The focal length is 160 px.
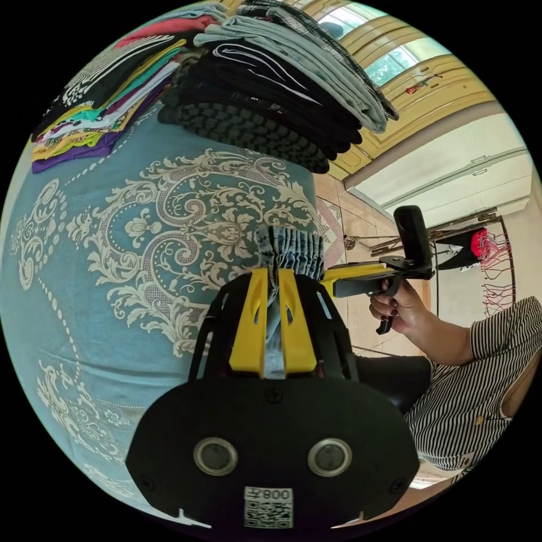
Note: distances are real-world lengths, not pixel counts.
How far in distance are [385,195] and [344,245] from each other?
91.7 centimetres

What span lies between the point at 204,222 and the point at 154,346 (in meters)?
0.203

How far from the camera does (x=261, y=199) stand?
0.910 ft

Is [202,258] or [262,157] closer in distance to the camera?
[202,258]

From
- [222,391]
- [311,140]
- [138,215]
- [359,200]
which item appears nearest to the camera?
[222,391]

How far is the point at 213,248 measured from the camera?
23.3 cm

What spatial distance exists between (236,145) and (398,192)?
1.845m

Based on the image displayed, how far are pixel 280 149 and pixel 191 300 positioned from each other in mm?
358

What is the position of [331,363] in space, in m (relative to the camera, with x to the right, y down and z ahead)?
(0.026, 0.039, 0.062)

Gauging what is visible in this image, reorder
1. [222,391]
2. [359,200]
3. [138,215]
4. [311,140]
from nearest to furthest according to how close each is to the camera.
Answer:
[222,391] → [138,215] → [311,140] → [359,200]

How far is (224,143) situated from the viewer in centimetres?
26.2

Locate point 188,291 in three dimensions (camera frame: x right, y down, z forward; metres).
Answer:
(-0.124, 0.021, 0.210)

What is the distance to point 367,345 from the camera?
4.312ft

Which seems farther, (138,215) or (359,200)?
(359,200)

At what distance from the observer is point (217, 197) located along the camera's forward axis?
0.801 ft

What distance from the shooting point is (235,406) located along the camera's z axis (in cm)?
4.3

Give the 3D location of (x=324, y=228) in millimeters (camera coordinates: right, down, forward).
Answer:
(383, -369, 1153)

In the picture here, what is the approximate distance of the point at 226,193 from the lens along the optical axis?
251mm

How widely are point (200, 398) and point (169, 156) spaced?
0.366 metres

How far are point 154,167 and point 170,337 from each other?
0.294 metres

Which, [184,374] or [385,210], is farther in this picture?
[385,210]

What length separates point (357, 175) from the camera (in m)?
1.249

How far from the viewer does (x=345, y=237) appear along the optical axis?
1.260 meters
